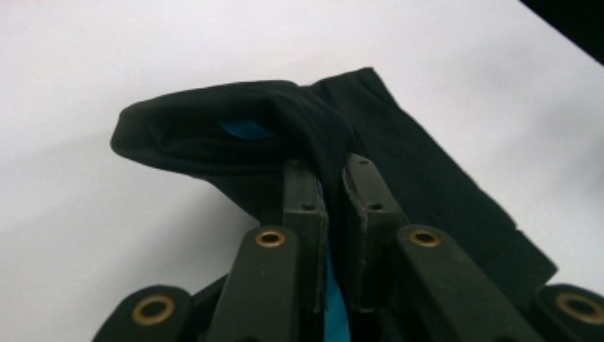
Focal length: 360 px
Seen from the camera, the spot at 254,90 lies at a depth of 4 in.
Seen from the camera, the spot at 508,146 lies at a depth of 11 in.
Seen from the camera, the spot at 41,169 lies at a depth of 7 in.
Seen from the camera, the spot at 362,40 lies at a depth of 12 in.
Seen from the camera, the spot at 408,200 lies at a depth of 8 in.
